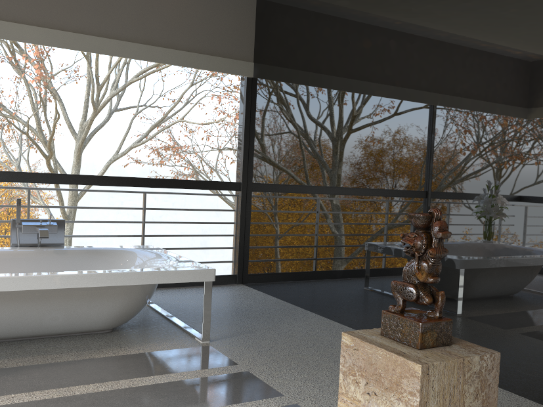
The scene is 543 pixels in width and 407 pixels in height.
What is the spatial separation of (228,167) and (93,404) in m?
5.57

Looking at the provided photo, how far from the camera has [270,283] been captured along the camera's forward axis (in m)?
5.67

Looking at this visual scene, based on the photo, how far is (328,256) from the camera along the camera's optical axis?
15.8 feet

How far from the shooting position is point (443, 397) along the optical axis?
4.75 feet

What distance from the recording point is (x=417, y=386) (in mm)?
1409

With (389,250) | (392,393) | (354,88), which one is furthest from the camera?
(354,88)

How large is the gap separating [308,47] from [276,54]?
579mm

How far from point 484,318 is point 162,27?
3.95m

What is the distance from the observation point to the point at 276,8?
18.7ft

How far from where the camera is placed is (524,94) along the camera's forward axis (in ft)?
10.5

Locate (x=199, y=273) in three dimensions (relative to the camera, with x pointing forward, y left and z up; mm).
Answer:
(3896, 477, -467)

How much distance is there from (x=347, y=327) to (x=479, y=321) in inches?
51.8

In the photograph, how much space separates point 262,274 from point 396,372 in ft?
14.3

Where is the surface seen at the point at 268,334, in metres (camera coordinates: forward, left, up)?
(4.24, 0.02, -0.96)

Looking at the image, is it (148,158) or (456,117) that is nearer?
(456,117)

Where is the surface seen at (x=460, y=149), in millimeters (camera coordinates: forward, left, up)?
(3609, -1181, 338)

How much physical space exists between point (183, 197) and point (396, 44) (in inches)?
166

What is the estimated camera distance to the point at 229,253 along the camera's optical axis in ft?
26.8

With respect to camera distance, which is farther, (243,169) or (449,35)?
(243,169)

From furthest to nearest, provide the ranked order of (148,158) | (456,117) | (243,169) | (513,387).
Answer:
1. (148,158)
2. (243,169)
3. (456,117)
4. (513,387)

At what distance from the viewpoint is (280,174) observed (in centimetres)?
554

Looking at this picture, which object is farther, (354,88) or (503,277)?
(354,88)

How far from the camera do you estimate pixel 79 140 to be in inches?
696
